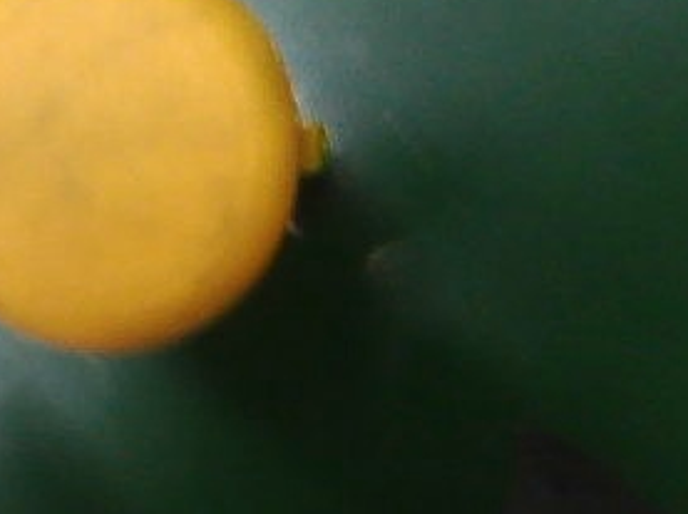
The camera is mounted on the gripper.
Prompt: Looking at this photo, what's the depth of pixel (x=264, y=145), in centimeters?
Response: around 9.5 centimeters

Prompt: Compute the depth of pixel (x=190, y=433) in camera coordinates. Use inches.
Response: around 7.5 inches

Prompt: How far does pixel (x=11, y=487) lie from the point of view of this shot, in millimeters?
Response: around 190 millimeters

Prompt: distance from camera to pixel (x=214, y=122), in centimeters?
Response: around 9.4 centimeters

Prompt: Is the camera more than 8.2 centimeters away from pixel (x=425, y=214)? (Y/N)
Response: Y

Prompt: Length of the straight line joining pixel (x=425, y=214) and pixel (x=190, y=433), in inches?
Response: around 2.0 inches

